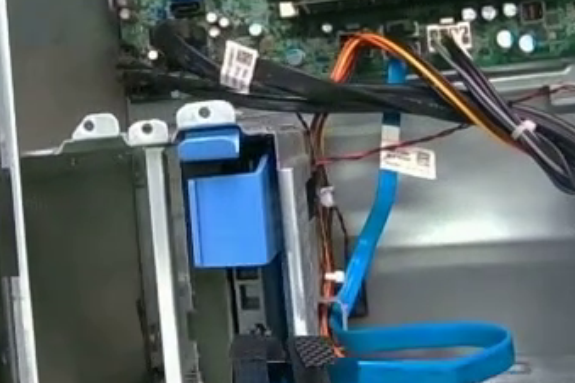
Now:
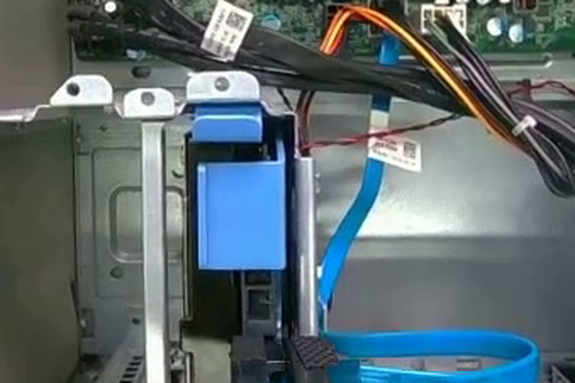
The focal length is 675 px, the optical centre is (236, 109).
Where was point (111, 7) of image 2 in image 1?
[153, 55]
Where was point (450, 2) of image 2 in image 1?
[455, 21]
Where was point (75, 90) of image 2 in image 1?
[90, 126]
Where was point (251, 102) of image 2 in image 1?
[229, 125]
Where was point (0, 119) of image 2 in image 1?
[36, 154]
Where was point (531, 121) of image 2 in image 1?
[530, 124]
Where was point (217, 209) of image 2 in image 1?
[209, 216]
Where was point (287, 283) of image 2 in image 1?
[278, 278]
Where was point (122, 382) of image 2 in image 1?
out of view
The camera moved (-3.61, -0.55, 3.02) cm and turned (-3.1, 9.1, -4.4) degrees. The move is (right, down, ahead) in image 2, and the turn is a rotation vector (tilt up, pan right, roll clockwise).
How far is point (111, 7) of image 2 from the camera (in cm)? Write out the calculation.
In image 1: (153, 55)
Lens distortion: small
Corrected for the turn = (153, 55) rotated by (3.1, -9.1, 4.4) degrees = (46, 5)
Shift in x = 46 - 111 = -65 px
Pixels from centre = 46 - 236 = -190 px
Depth = (focal length * move right - pixels from centre * move ahead) / shift = (675 * (-3.61) - (-190) * 3.02) / (-65) = (-2436.75 - (-573.8)) / (-65) = -1862.95 / (-65) = 28.7 cm
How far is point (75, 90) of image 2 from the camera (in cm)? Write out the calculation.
In image 1: (90, 126)
Lens distortion: small
Corrected for the turn = (90, 126) rotated by (3.1, -9.1, 4.4) degrees = (-27, 73)
Shift in x = -27 - 75 = -102 px
Pixels from centre = -27 - 236 = -263 px
Depth = (focal length * move right - pixels from centre * move ahead) / shift = (675 * (-3.61) - (-263) * 3.02) / (-102) = (-2436.75 - (-794.26)) / (-102) = -1642.49 / (-102) = 16.1 cm
